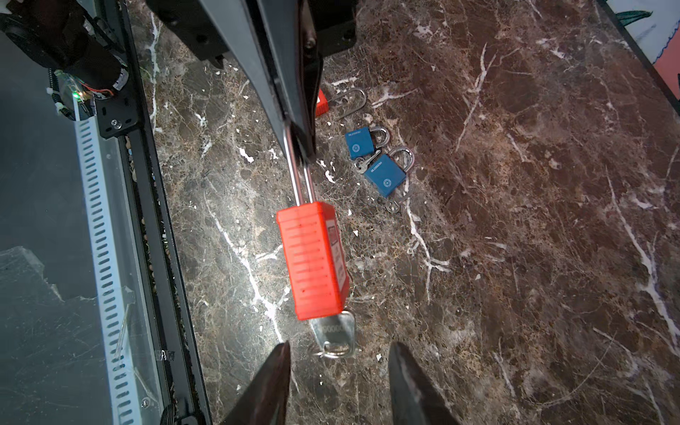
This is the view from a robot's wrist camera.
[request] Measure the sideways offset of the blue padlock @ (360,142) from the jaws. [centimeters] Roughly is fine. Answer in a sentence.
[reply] Lining my fingers up with the blue padlock @ (360,142) takes a sideways move of 4 centimeters right.
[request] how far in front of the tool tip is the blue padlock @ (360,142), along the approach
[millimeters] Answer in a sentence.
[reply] The remaining forward travel before the fingers are even with the blue padlock @ (360,142) is 287 millimeters.
